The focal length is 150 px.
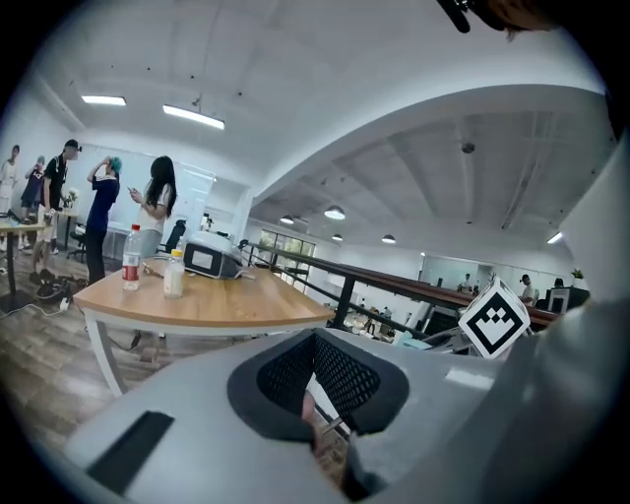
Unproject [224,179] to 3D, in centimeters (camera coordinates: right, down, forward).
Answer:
(-209.9, -178.1, 304.6)

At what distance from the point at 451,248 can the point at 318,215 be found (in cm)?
567.5

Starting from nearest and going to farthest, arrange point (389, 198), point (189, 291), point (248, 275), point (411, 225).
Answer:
point (189, 291), point (248, 275), point (389, 198), point (411, 225)

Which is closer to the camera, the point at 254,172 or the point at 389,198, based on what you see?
the point at 254,172

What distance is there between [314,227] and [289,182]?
481.6cm

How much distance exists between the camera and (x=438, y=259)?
5.14 metres

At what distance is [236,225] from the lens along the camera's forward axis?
3.67 m

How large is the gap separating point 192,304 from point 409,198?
215.34 inches

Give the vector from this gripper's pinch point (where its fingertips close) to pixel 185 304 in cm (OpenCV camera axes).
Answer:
(-44.1, 11.9, 29.3)

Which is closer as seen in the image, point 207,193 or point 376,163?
point 207,193

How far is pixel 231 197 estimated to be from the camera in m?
4.09

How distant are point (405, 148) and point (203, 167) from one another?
445.3cm

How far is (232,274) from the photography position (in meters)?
0.85

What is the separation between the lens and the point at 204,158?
2650 mm

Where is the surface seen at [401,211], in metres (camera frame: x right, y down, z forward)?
(3.349, -1.634, 5.074)

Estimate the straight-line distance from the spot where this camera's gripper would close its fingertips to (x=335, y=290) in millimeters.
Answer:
8492

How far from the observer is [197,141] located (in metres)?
2.44

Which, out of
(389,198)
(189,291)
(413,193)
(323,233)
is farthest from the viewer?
(323,233)

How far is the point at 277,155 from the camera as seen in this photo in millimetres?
2949

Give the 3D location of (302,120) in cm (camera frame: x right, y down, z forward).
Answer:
(-18.4, -241.8, 216.2)

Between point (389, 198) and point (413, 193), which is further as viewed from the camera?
point (389, 198)

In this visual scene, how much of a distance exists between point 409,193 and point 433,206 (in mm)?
1125

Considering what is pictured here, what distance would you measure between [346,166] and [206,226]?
15.896 feet

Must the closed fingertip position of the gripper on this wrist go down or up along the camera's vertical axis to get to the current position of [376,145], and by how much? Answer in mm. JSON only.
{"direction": "up", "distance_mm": 2368}

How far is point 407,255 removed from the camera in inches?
227.64

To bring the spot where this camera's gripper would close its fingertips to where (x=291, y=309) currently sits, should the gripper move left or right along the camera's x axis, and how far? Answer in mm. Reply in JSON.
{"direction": "left", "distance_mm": 101}

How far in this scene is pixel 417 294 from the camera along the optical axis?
59.7 centimetres
